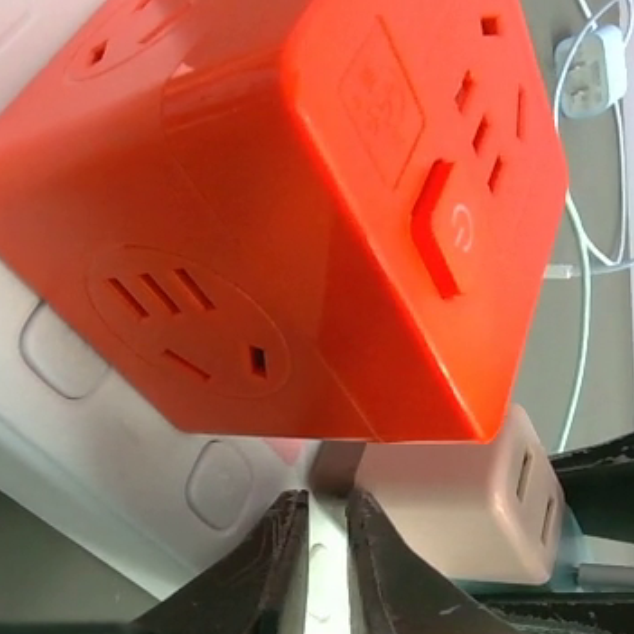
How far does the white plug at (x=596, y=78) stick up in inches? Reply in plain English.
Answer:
It's 1.0 in tall.
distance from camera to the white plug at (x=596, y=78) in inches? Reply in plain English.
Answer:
Looks like 15.2 in.
